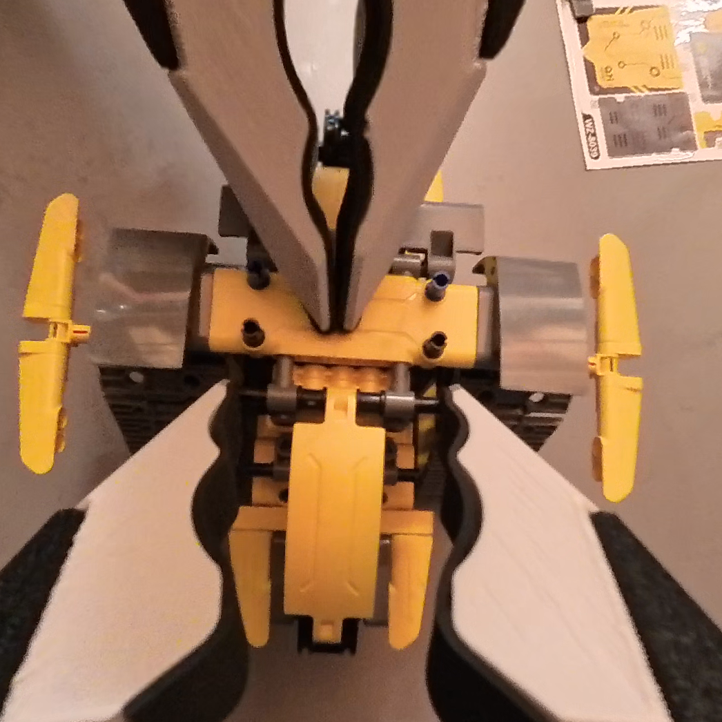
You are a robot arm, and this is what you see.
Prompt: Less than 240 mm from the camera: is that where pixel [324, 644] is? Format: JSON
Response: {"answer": true}

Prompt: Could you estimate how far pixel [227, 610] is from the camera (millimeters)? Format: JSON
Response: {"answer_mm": 70}

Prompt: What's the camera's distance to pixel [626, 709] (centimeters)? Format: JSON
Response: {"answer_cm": 6}

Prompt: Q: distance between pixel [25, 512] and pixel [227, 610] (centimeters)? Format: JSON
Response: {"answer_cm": 22}

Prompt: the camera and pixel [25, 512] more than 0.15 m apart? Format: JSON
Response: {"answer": true}

